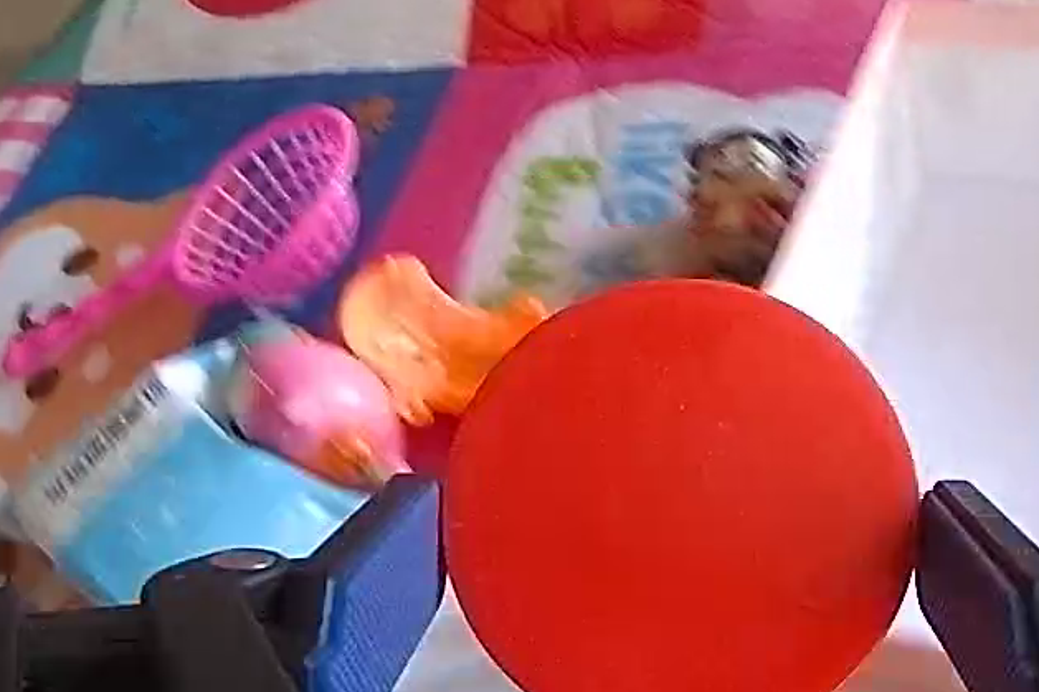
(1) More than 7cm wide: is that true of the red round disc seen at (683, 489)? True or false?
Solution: False.
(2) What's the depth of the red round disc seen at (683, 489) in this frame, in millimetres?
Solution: Estimated at 119mm.
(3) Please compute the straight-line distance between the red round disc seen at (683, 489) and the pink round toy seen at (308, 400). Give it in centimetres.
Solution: They're about 20.5cm apart.
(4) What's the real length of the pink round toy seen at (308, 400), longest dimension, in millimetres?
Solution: Somewhere around 49mm.
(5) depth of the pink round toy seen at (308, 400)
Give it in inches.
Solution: Maybe 11.8in.
